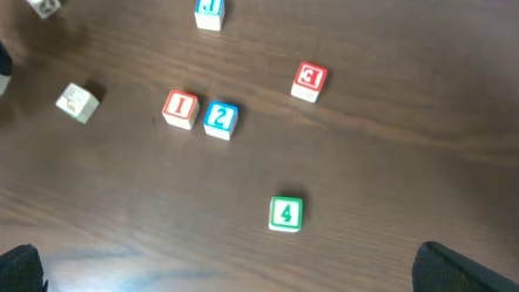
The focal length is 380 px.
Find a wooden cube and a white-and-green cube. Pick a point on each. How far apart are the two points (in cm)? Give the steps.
Wooden cube: at (78, 102), depth ≈ 42.3 cm
White-and-green cube: at (287, 206), depth ≈ 37.4 cm
Offset across the image ≈ 24.8 cm
Depth offset = 42.3 - 37.4 = 4.9 cm
Distance = √(offset across the image² + depth offset²) = √(24.8² + 4.9²) = 25.3 cm
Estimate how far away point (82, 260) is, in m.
0.397
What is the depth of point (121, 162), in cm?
43.0
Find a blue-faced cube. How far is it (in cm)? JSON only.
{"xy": [210, 1], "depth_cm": 45.5}
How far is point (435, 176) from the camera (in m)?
0.405
